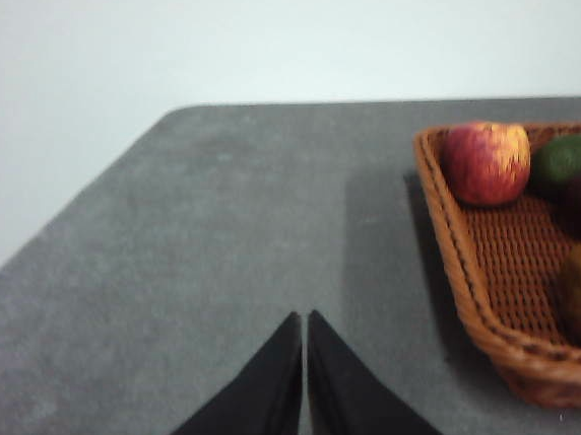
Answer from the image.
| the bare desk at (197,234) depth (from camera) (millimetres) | 401 |
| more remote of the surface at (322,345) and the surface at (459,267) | surface at (459,267) |
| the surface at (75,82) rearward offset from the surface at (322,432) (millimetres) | 624 |
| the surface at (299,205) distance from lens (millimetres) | 436 |
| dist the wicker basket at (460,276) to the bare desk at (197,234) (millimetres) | 234 |
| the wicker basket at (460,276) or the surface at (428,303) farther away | surface at (428,303) |
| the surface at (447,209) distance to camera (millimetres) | 299 |
